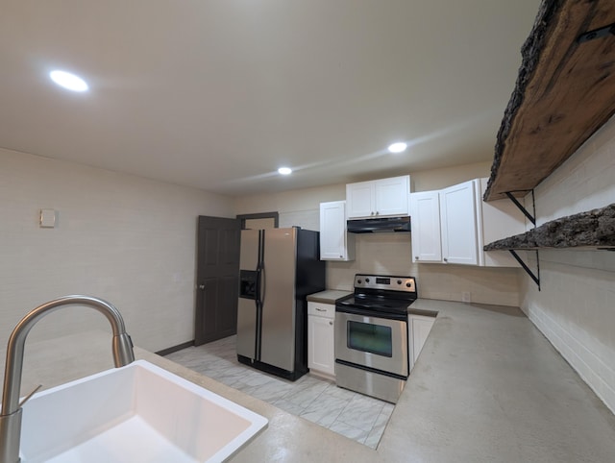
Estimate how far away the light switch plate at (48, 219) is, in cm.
260.7
